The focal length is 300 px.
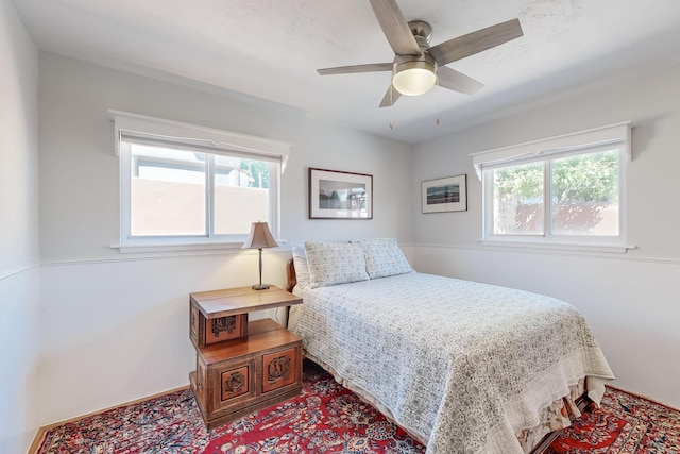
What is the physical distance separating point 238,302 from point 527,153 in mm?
2890

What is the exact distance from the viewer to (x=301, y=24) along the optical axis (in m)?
1.68

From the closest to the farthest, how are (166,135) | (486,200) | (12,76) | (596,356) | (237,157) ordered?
(12,76) → (596,356) → (166,135) → (237,157) → (486,200)

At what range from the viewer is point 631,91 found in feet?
7.43

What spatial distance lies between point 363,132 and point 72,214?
112 inches

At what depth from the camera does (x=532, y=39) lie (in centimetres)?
182

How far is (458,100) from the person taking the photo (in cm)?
270

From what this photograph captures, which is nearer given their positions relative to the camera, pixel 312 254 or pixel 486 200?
pixel 312 254

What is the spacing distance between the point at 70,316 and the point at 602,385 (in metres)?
3.52

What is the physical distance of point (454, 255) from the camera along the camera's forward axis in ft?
11.6

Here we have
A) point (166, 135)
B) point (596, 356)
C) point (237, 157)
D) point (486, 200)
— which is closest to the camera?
point (596, 356)

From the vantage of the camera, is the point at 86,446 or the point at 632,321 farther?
the point at 632,321

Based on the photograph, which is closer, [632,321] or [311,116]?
[632,321]

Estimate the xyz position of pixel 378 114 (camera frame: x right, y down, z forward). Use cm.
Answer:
(40, -115, 303)

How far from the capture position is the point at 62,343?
1.96m

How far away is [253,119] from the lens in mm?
2736

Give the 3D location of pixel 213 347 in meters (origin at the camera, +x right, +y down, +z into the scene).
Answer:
(-0.90, 0.86, 2.10)

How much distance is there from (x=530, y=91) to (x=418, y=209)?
1822 millimetres

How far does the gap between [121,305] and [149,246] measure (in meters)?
0.46

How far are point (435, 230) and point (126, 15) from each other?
3.43 meters

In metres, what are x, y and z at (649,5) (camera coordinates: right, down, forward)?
(1.61, -1.15, 1.54)

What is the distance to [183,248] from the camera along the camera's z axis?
238 centimetres

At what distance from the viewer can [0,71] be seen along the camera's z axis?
4.42 feet
